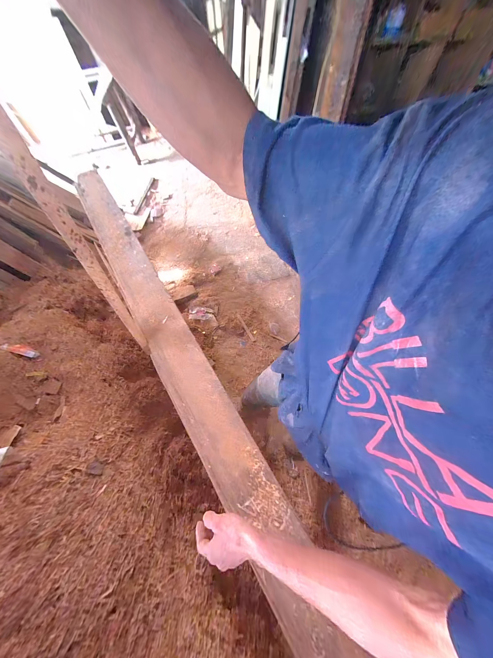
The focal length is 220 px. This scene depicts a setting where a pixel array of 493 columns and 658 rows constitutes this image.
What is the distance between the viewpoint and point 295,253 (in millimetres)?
265

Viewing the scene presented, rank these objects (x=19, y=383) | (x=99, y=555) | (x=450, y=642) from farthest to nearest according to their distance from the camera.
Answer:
(x=19, y=383), (x=99, y=555), (x=450, y=642)

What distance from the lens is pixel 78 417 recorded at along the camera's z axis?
2.584ft

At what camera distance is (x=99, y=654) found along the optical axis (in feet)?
1.636

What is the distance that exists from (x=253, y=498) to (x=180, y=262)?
161.9cm

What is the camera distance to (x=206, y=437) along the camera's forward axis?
56.7 cm

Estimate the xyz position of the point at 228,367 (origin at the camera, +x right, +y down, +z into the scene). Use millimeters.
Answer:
(-114, 246, 1399)

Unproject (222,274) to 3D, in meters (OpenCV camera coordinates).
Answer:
(-0.185, -0.415, 1.696)

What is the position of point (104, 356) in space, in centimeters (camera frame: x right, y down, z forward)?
(-63.7, 12.1, 98.8)

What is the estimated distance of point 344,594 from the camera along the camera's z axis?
27.8 centimetres

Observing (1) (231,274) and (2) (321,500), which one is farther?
(1) (231,274)

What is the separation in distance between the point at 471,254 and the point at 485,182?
0.046 meters

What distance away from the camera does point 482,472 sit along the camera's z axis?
167 millimetres

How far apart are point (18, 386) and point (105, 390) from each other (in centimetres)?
27.5

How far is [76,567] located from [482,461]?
87.4 cm

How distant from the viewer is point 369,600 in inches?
10.52

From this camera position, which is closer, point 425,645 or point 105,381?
point 425,645

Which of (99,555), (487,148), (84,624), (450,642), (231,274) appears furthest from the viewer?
(231,274)

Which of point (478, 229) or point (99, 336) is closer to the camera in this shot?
point (478, 229)

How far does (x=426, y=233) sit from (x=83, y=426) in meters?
1.020

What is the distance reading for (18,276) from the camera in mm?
1268

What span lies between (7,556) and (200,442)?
503mm

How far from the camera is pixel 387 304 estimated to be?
0.214 meters
